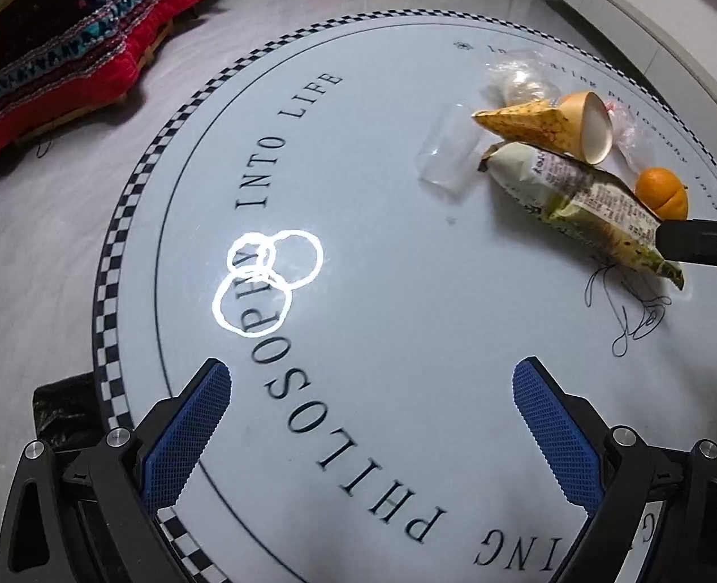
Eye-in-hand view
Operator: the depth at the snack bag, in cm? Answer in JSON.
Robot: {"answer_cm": 19.7}
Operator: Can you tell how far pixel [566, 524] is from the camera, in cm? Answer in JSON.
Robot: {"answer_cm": 15.0}
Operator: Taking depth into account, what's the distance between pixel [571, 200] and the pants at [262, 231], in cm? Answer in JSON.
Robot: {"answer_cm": null}
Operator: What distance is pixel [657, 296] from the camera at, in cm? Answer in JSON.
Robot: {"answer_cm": 21.2}
